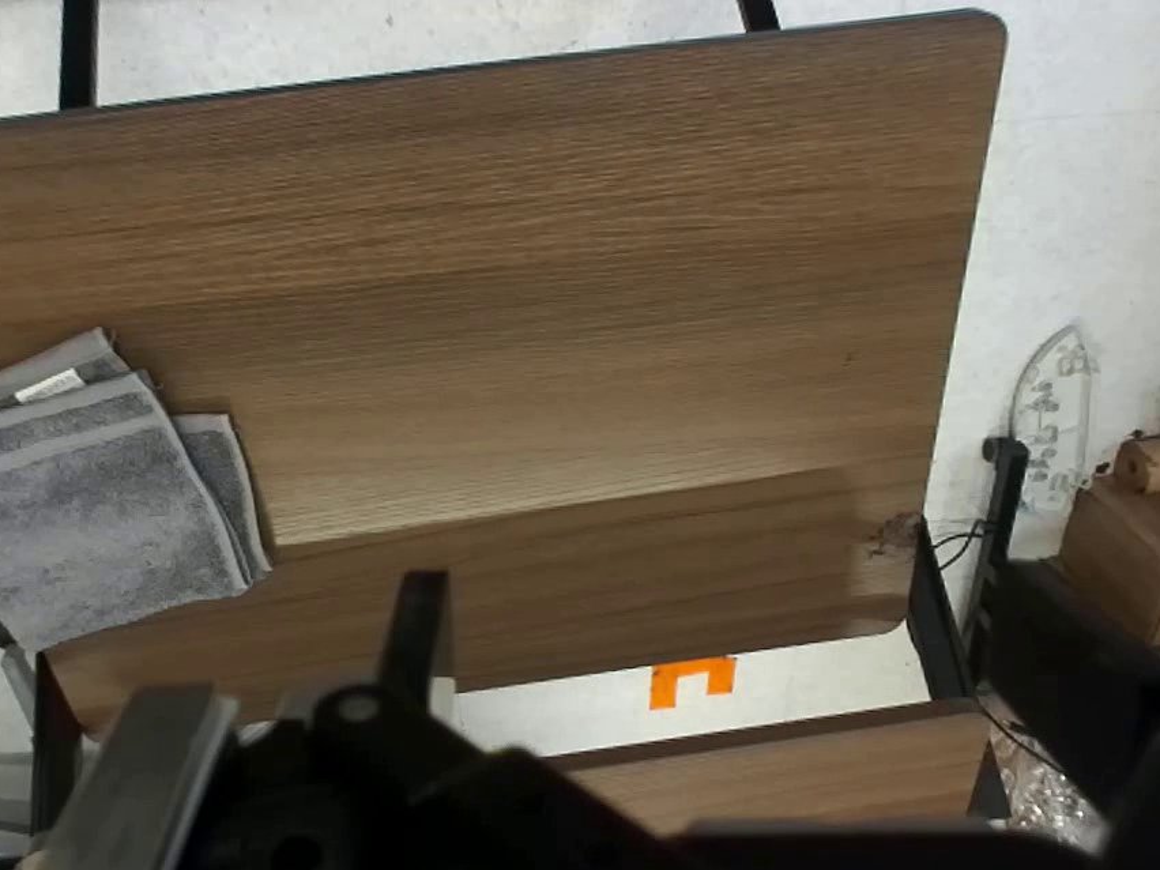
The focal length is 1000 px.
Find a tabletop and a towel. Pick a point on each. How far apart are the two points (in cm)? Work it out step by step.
Tabletop: at (531, 274), depth ≈ 55.3 cm
Towel: at (68, 511), depth ≈ 58.4 cm
Offset in the image plane ≈ 30.2 cm
Depth offset = 58.4 - 55.3 = 3.1 cm
Distance = √(offset in the image plane² + depth offset²) = √(30.2² + 3.1²) = 30.4 cm
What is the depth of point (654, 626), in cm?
71.3
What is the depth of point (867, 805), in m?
0.666
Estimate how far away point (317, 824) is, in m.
0.112
